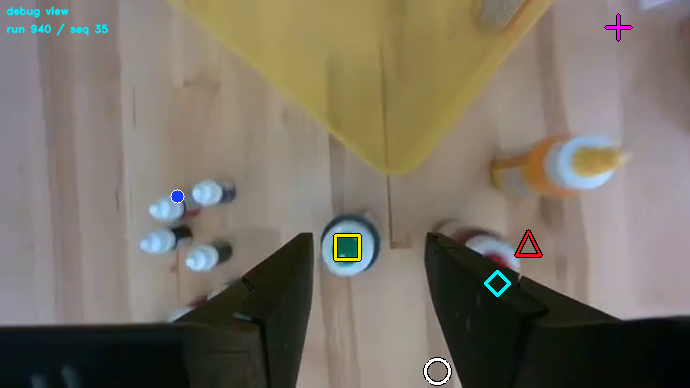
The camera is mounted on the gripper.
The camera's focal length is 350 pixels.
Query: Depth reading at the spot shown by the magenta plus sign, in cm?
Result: 25.9
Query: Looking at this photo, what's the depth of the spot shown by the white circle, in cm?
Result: 27.0
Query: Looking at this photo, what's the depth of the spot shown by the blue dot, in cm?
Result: 26.6
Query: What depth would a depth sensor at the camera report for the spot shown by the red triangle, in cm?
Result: 26.4
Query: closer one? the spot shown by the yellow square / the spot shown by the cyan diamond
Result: spot shown by the cyan diamond
